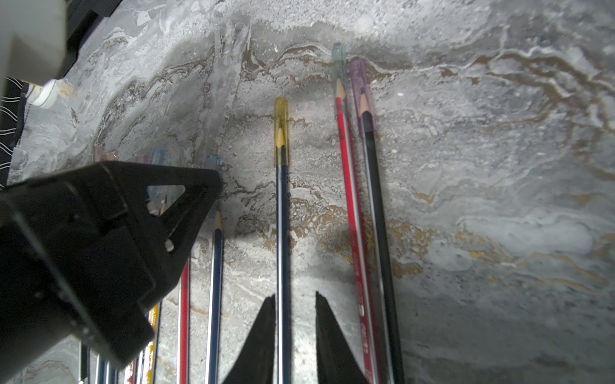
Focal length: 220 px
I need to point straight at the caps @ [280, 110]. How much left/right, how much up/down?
left by 14 mm, up by 65 mm

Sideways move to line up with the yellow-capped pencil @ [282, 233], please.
left by 11 mm

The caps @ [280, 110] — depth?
156 mm

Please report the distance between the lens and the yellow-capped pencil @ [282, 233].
139 mm

